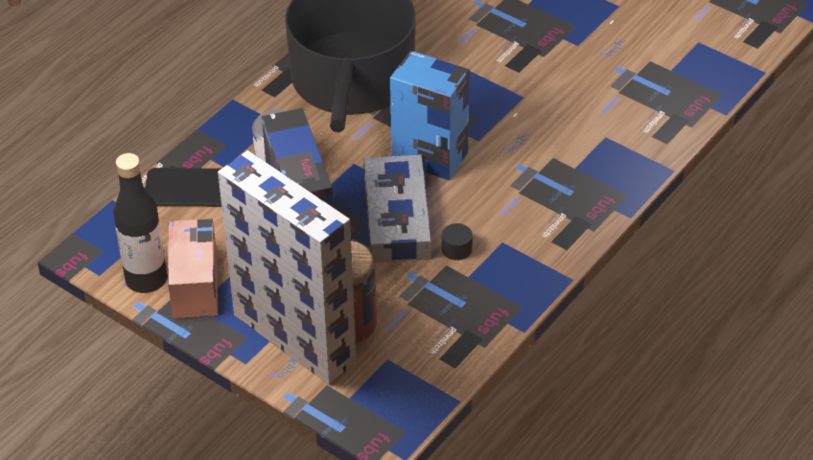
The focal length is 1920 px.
Operator: The point at (359,238) is how far from the box near (430,113), in m? Just the number.
Robot: 0.21
Operator: The cap near (456,241) is how far from the phone near (184,187), in m? Just the number.
Robot: 0.42
Operator: The point at (633,252) is how far from the point at (452,241), in m? Just the number.
Robot: 1.09
Operator: The point at (312,310) is how far from the point at (37,368), in m? Just the number.
Robot: 1.21
Operator: The point at (488,104) is how far from the point at (365,24), in m? Just the number.
Robot: 0.26
Operator: More than 4 m between the camera and the phone near (184,187)? (Y/N)
Robot: N.
Operator: What distance is the cap near (456,241) from the camera at, in m? Just the number.
Robot: 2.72
